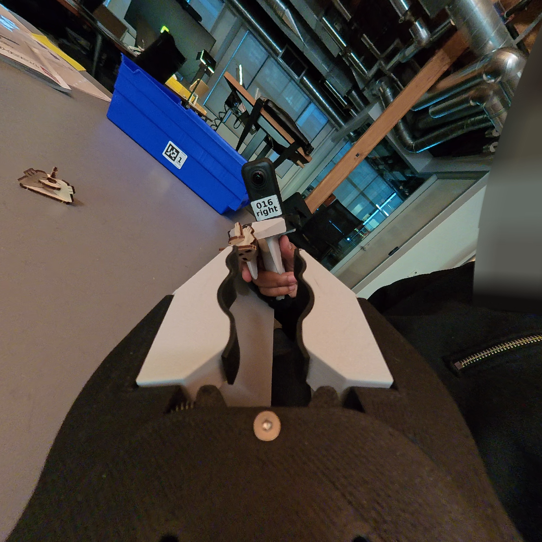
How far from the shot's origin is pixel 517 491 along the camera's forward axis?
5.53 inches

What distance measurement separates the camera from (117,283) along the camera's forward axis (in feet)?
0.562

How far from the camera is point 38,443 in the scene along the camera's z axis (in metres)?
0.090

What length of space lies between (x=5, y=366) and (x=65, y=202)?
0.150m

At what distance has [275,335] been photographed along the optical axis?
0.294 m

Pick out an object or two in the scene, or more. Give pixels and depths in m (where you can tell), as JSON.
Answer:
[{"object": "bench", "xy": [88, 264], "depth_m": 0.167}, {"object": "small laser-cut plywood assembly", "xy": [242, 243]}, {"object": "white sticker", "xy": [266, 206], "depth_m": 0.329}, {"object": "blue bin", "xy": [176, 126], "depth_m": 0.403}]

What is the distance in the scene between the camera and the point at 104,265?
175 millimetres

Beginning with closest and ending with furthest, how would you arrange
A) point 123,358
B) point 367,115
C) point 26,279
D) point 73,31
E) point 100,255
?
point 123,358 < point 26,279 < point 100,255 < point 73,31 < point 367,115

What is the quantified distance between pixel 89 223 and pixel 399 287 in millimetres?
416

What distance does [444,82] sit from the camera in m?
2.240

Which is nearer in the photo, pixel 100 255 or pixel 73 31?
pixel 100 255

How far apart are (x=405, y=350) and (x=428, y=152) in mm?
4987

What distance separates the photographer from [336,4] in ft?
10.522

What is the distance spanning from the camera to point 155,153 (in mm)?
429

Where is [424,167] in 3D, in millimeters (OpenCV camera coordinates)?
(2588, -1739, 3822)

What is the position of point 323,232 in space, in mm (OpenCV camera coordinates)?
(598, -441, 2581)

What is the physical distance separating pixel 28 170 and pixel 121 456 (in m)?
0.227

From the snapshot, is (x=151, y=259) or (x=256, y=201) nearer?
(x=151, y=259)
